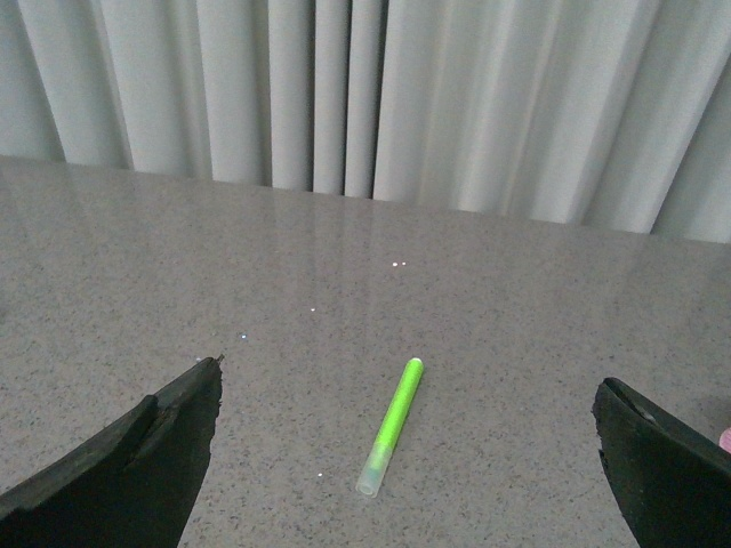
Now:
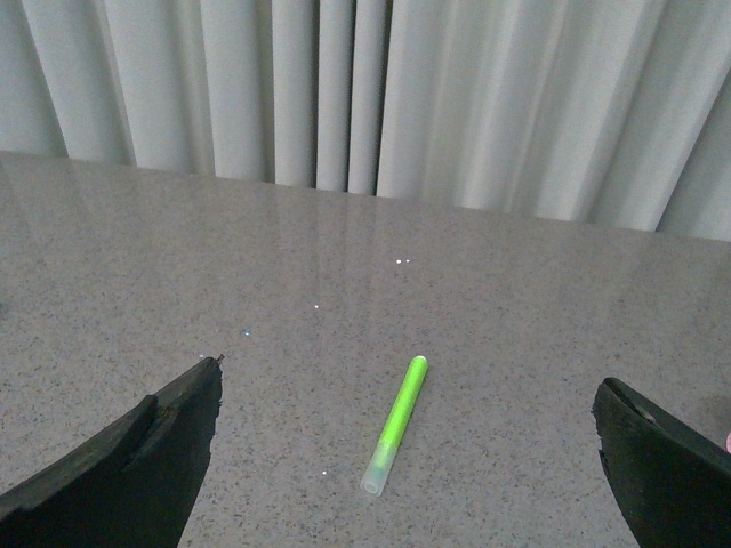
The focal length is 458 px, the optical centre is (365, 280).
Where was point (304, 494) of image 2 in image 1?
[300, 496]
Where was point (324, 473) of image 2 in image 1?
[320, 475]
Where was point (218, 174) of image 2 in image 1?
[216, 177]
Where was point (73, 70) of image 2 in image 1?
[70, 74]
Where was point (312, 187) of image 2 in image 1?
[309, 191]
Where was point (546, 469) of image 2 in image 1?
[540, 470]
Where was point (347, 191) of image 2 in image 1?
[344, 194]
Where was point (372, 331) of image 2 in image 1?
[368, 334]
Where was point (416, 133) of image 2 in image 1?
[412, 136]
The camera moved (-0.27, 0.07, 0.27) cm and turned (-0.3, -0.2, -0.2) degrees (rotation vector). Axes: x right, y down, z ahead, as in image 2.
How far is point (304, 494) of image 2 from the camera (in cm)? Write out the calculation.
In image 1: (300, 496)
Lens distortion: small
Without the rotation = (300, 496) rotated by (0.3, 0.2, 0.2) degrees = (301, 493)
Parallax in x = 301 − 304 = -3 px, too small to triangulate
Depth ≈ 30.0 cm
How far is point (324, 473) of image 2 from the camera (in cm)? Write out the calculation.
In image 1: (320, 475)
Lens distortion: small
Without the rotation = (320, 475) rotated by (0.3, 0.2, 0.2) degrees = (321, 472)
Parallax in x = 321 − 324 = -3 px, too small to triangulate
Depth ≈ 31.4 cm
